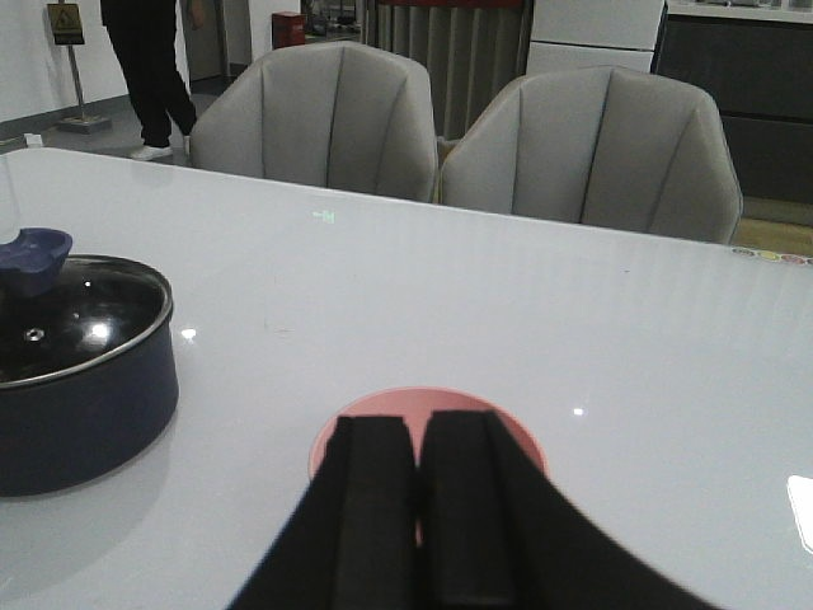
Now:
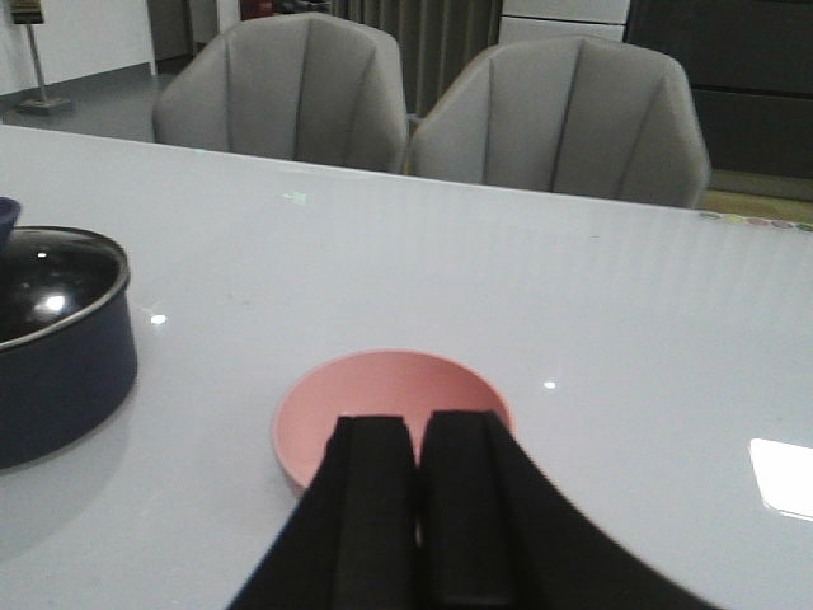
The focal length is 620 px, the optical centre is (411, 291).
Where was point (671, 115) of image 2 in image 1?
[702, 147]
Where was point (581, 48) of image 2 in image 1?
[610, 80]
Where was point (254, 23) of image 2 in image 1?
[288, 51]
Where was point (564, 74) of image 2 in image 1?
[594, 105]
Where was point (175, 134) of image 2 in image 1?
[212, 159]
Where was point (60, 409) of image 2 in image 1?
[105, 436]
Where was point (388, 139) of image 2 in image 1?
[417, 167]
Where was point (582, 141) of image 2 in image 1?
[611, 171]
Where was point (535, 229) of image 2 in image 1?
[564, 261]
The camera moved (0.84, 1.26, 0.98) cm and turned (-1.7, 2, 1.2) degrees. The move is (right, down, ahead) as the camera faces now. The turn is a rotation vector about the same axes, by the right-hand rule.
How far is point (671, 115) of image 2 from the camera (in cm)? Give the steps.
Same point in image 1: (702, 147)
Lens distortion: small
With the camera's turn undone = (702, 147) rotated by (1.7, -2, -1.2) degrees = (675, 124)
Parallax in y = 124 − 115 = 9 px, too small to triangulate
Depth by eye ≈ 99.6 cm
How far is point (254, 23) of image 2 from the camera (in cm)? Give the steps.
Same point in image 1: (288, 51)
Lens distortion: small
With the camera's turn undone = (288, 51) rotated by (1.7, -2, -1.2) degrees = (258, 31)
Parallax in y = 31 − 23 = 8 px, too small to triangulate
Depth by eye ≈ 118.4 cm
